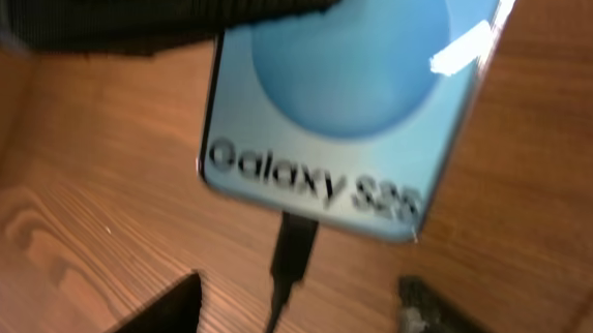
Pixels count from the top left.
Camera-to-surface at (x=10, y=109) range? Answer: 66.2 cm
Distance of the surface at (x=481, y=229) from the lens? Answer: 25.2 cm
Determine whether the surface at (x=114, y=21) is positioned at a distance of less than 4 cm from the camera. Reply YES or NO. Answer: NO
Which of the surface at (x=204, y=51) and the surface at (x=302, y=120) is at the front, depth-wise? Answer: The surface at (x=302, y=120)
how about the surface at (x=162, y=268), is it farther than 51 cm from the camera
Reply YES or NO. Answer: NO
